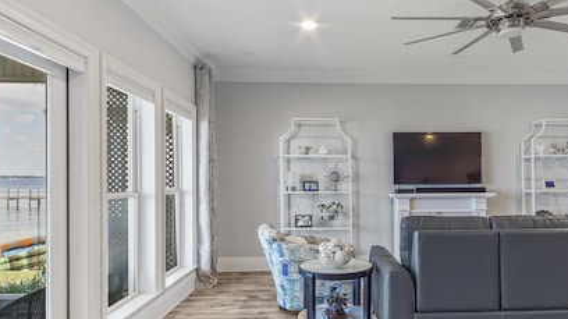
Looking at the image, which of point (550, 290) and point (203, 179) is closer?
point (550, 290)

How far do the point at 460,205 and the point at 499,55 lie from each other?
202cm

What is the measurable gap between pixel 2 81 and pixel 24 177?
54cm

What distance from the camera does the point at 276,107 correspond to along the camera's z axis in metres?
6.12

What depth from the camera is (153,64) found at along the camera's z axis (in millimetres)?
4151

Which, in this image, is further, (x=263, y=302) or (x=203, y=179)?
(x=203, y=179)

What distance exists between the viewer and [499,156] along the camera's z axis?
5817mm

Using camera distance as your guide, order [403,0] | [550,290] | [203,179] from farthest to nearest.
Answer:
[203,179] → [403,0] → [550,290]

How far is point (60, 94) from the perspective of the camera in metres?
2.92

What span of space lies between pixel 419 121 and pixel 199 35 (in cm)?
319

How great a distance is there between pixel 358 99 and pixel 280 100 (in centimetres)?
111

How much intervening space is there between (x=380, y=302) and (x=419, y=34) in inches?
112

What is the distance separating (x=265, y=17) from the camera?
13.3 feet

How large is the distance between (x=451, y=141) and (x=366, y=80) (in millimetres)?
1488

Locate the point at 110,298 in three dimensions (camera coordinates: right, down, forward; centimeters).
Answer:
(-141, 116, 370)

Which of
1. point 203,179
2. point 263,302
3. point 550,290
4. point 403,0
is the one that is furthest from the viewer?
point 203,179

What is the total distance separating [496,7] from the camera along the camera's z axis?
2849mm

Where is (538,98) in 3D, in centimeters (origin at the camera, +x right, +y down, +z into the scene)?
(372, -91, 581)

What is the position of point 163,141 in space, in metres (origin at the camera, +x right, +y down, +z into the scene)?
(-1.12, -0.17, 4.28)

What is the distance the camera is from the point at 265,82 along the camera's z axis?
614 centimetres

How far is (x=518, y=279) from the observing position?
2614mm

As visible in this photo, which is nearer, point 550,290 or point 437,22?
point 550,290

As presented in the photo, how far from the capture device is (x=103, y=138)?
124 inches
